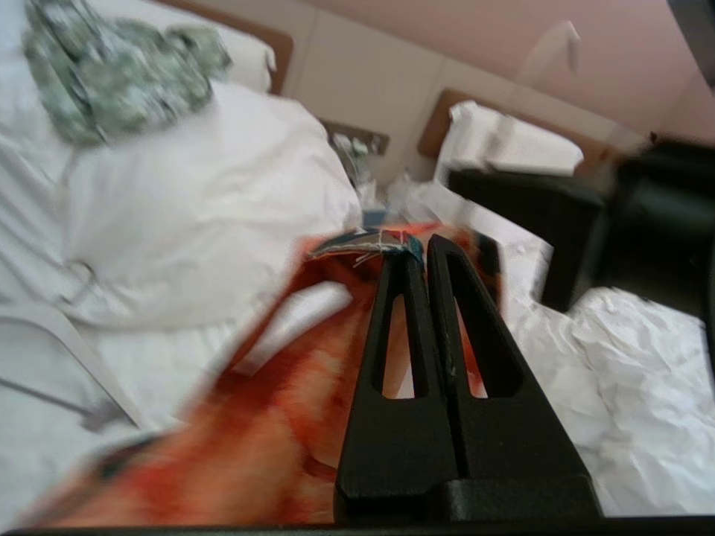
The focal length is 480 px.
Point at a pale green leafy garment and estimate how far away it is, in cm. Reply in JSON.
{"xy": [123, 73], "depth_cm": 86.0}
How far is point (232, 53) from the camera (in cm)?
140.1
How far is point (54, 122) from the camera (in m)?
0.80
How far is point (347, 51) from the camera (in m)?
1.77
